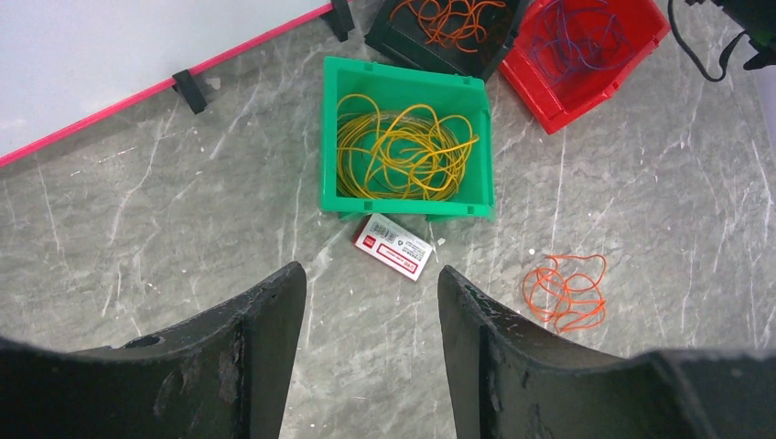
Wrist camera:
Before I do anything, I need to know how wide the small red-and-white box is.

3.8 centimetres.

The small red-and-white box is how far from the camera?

37.1 centimetres.

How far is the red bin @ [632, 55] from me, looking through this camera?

42.0 centimetres.

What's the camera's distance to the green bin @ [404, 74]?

32.2 centimetres.

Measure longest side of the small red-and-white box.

7.1 centimetres.

